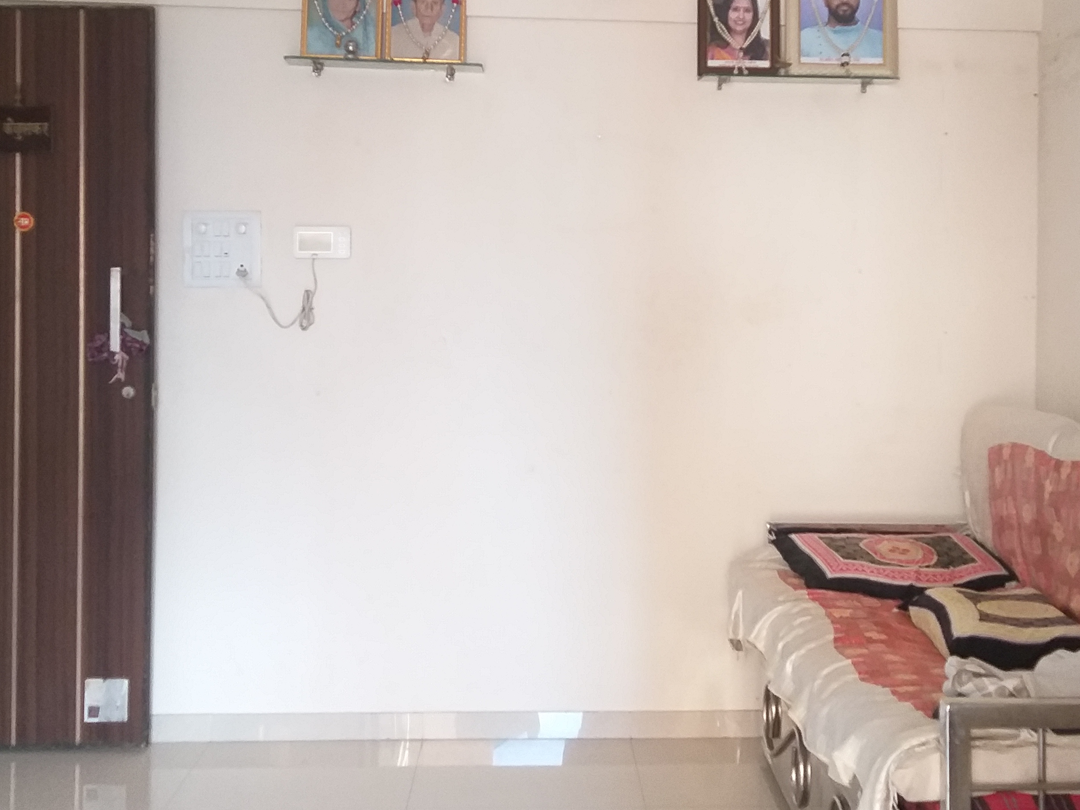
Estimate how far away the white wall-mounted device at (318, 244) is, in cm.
422.1
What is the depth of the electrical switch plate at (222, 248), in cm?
421.0
